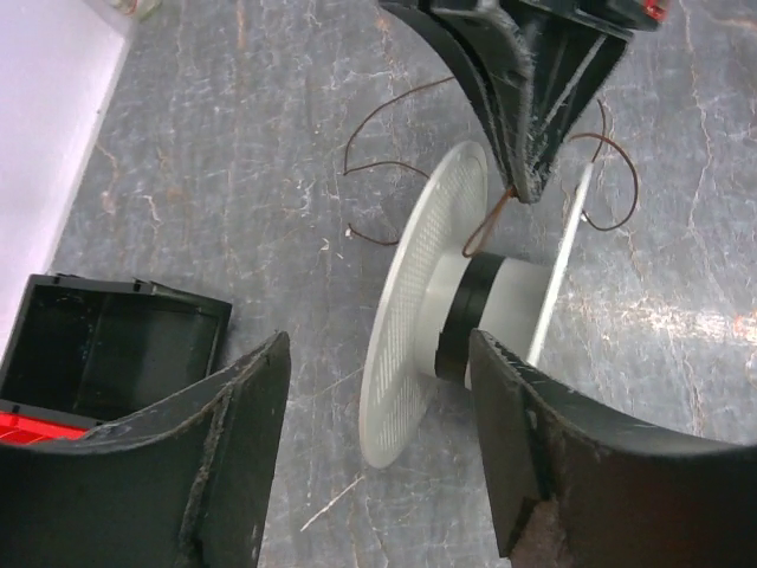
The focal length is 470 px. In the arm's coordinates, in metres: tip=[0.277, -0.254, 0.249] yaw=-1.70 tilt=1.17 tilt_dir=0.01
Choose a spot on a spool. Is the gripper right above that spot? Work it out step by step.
Spool: pixel (440, 295)
Going straight down, the gripper lands at: (445, 375)
Gap right in the picture: about 0.003 m
Gap up in the picture: about 0.040 m
Picture right, in the arm's axes = (cos(yaw), sin(yaw)) = (cos(-1.70), sin(-1.70)) = (-0.129, -0.992)
Picture up, in the arm's axes = (-sin(yaw), cos(yaw)) = (0.992, -0.129)
Move = gap right * picture right + gap up * picture up = 0.003 * (-0.129, -0.992) + 0.040 * (0.992, -0.129) = (0.039, -0.008) m
Goal = tip + move = (0.277, -0.254) + (0.039, -0.008) = (0.316, -0.262) m
Distance to move = sqrt(0.039^2 + (-0.008)^2) = 0.040 m
Lined up (within 0.02 m)? 0.040 >= 0.02, so no
